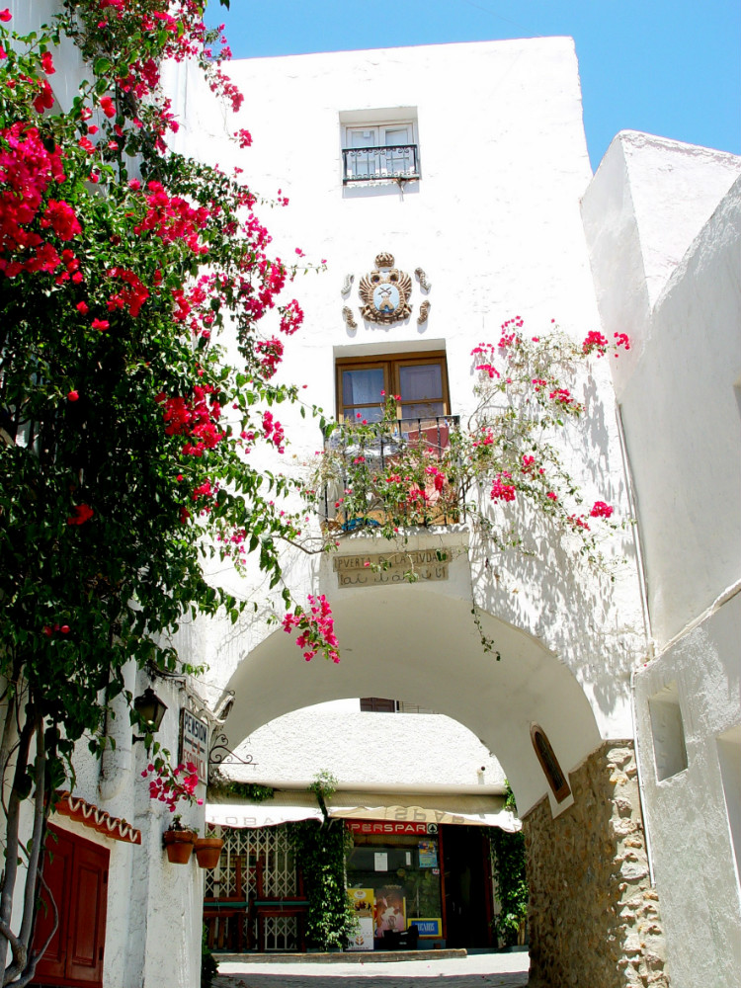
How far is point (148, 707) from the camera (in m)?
5.910
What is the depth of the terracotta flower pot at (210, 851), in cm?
691.4
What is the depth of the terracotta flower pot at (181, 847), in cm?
635.5
